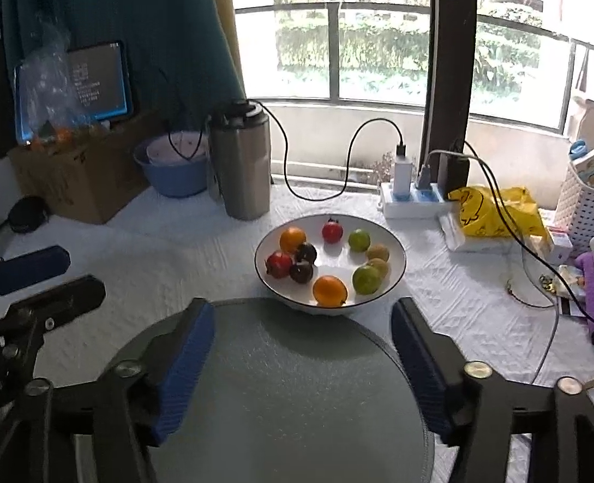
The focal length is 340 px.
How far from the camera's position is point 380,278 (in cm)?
36.3

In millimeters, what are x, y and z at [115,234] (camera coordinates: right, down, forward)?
(-292, -6, 486)

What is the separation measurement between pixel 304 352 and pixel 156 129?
52.3 centimetres

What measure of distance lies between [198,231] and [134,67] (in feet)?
1.265

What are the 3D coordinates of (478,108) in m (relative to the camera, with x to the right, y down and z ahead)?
(1.118, -0.793, 1.727)

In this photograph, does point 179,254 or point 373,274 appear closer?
point 373,274

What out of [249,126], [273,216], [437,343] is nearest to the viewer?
[437,343]

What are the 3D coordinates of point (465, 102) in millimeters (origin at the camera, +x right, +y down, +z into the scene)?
(283, -229, 479)

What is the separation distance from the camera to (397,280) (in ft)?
1.162

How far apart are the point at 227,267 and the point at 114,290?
6.13 inches

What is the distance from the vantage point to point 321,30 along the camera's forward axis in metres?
1.692

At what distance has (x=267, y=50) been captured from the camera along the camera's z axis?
185.2cm

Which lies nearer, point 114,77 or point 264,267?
point 264,267

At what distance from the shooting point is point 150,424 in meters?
0.067

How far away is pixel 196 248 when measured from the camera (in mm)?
460

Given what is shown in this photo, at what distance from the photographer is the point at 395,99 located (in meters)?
1.837

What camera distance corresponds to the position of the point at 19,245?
0.454 m

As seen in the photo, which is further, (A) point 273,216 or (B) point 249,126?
(A) point 273,216

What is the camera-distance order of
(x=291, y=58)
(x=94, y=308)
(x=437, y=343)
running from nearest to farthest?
(x=437, y=343) → (x=94, y=308) → (x=291, y=58)

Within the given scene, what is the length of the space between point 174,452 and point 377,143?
6.236 feet

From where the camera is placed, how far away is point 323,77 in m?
1.877

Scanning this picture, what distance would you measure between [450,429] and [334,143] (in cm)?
202.8

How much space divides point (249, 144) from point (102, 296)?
13.07 inches
